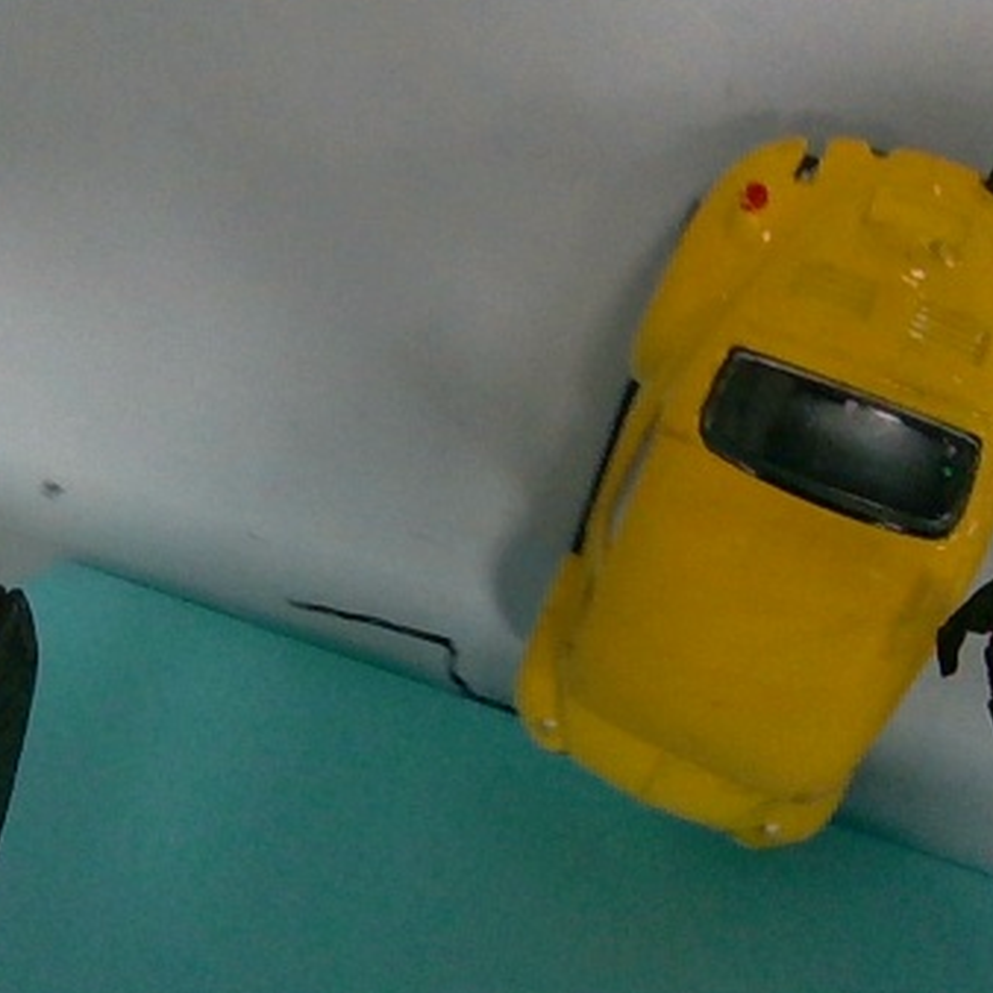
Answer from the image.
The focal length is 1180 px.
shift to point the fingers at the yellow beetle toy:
right: 3.3 cm, up: 0.2 cm
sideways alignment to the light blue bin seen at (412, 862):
left: 0.4 cm
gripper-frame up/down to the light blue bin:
down: 8.4 cm
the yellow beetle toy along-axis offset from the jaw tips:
1.2 cm
